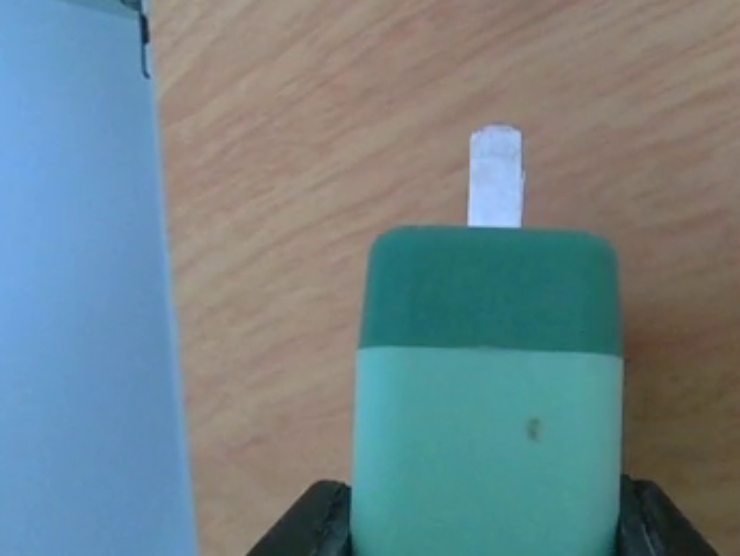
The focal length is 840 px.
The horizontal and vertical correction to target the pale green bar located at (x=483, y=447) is 0 mm to the left and 18 mm up.
